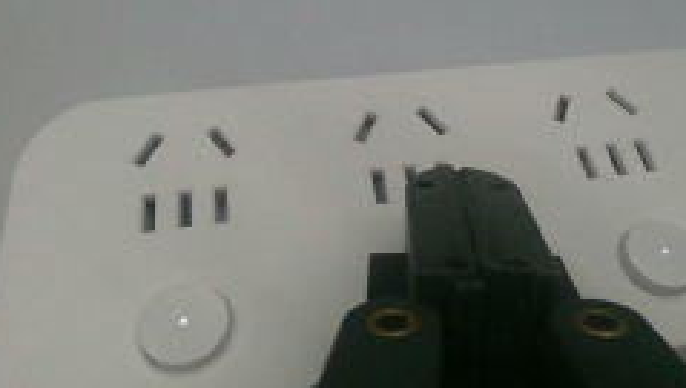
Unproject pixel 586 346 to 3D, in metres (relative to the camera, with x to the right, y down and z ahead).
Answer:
(0.026, 0.016, 0.065)

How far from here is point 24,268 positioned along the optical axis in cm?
11.0

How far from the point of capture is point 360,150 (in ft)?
0.410

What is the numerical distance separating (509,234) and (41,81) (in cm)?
14.3

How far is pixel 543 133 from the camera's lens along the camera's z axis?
0.128 metres

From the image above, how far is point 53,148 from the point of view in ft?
0.411

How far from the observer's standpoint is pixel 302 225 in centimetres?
11.5

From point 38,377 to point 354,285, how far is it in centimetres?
5.1

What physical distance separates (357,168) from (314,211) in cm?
1.3

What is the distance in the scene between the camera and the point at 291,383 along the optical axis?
0.327 feet

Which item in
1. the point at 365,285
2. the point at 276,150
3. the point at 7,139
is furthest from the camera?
the point at 7,139

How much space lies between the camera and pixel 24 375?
0.100 meters

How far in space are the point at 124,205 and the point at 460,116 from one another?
0.068 meters

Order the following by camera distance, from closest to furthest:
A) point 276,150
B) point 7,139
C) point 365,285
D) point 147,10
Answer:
1. point 365,285
2. point 276,150
3. point 7,139
4. point 147,10

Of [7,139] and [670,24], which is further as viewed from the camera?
[670,24]

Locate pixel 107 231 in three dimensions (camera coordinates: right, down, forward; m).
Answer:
(-0.042, 0.007, 0.115)

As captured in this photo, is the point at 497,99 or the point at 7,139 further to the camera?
the point at 7,139

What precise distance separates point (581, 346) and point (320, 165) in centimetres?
6.9

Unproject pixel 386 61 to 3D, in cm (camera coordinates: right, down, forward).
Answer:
(1.3, -3.8, 18.1)

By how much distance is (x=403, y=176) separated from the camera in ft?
0.400

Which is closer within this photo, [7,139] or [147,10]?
[7,139]

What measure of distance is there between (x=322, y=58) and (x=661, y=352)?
135 mm

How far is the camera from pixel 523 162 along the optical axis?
0.124 metres
